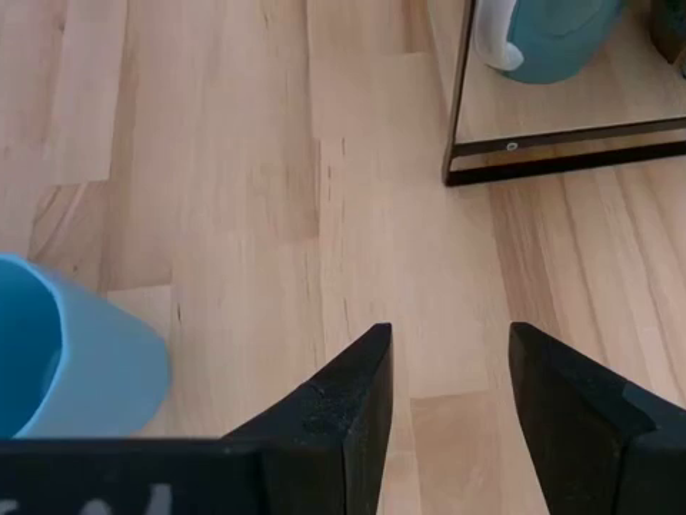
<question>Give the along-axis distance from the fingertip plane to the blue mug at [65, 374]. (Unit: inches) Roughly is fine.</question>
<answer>2 inches</answer>
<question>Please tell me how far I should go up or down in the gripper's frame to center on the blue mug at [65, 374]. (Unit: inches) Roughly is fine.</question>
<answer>Down by 2 inches</answer>
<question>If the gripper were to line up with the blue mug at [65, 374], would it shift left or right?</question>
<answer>Left</answer>
